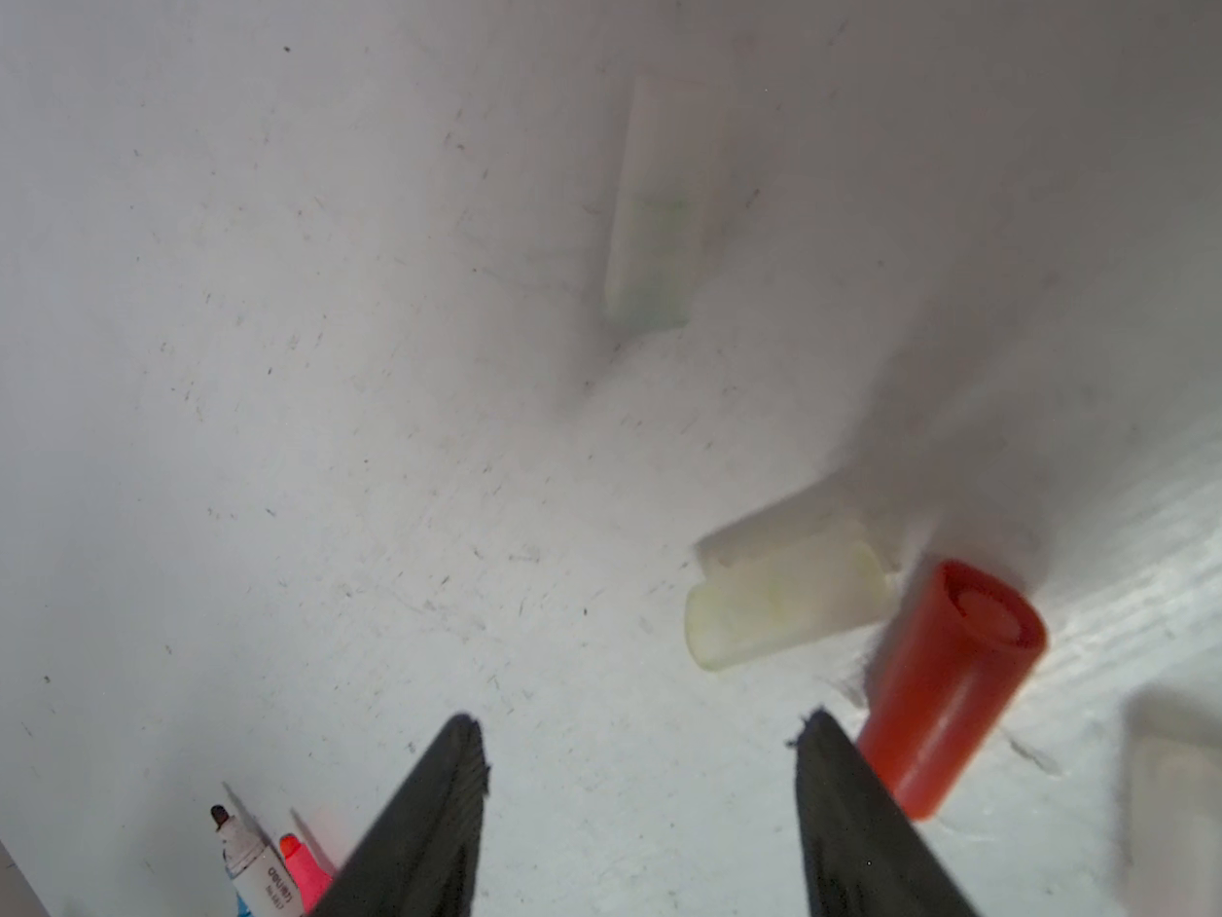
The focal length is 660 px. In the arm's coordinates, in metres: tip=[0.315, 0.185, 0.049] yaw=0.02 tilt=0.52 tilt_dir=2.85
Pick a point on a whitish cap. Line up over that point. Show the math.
Whitish cap: pixel (786, 605)
Going straight down, the gripper lands at: (741, 591)
Error right in the picture ≈ 0.009 m
Error up in the picture ≈ 0.000 m
Picture right, in the arm's axes = (cos(yaw), sin(yaw)) = (cos(0.02), sin(0.02)) = (1.000, 0.020)
Picture up, in the arm's axes = (-sin(yaw), cos(yaw)) = (-0.020, 1.000)
Move = error right * picture right + error up * picture up = 0.009 * (1.000, 0.020) + 0.000 * (-0.020, 1.000) = (0.009, 0.000) m
New position = tip + move = (0.315, 0.185) + (0.009, 0.000) = (0.324, 0.185) m
Length of the move = sqrt(0.009^2 + 0.000^2) = 0.009 m
Lined up before moving (within 0.02 m)? 0.009 < 0.02, so yes
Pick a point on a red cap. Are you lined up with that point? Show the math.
Red cap: pixel (950, 676)
Going straight down, the gripper lands at: (741, 591)
Error right in the picture ≈ 0.038 m
Error up in the picture ≈ 0.006 m, ignoring height (the point only appears below the landing spot because of the viewpoint)
Picture right, in the arm's axes = (cos(yaw), sin(yaw)) = (cos(0.02), sin(0.02)) = (1.000, 0.020)
Picture up, in the arm's axes = (-sin(yaw), cos(yaw)) = (-0.020, 1.000)
Move = error right * picture right + error up * picture up = 0.038 * (1.000, 0.020) + 0.006 * (-0.020, 1.000) = (0.038, 0.007) m
New position = tip + move = (0.315, 0.185) + (0.038, 0.007) = (0.353, 0.192) m
Length of the move = sqrt(0.038^2 + 0.007^2) = 0.039 m
Lined up (within 0.02 m)? 0.039 >= 0.02, so no
